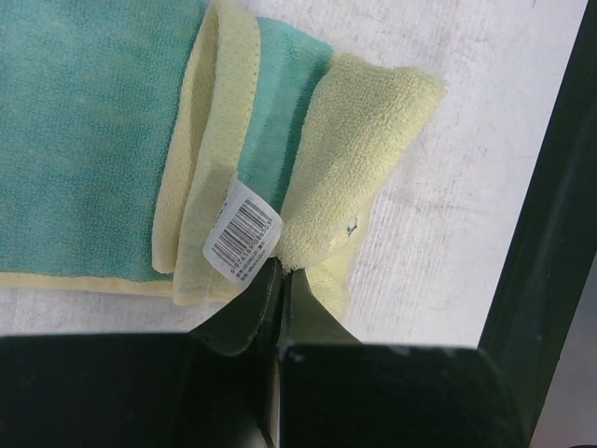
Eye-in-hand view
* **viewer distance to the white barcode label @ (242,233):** 13.1 centimetres.
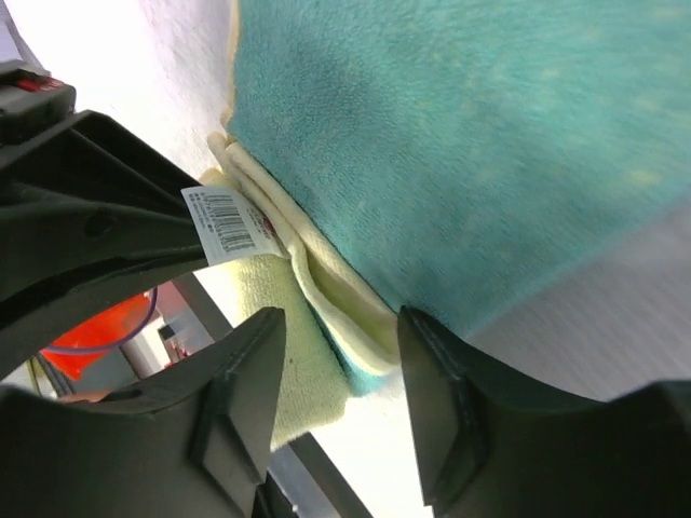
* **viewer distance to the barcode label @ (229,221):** 15.6 centimetres.
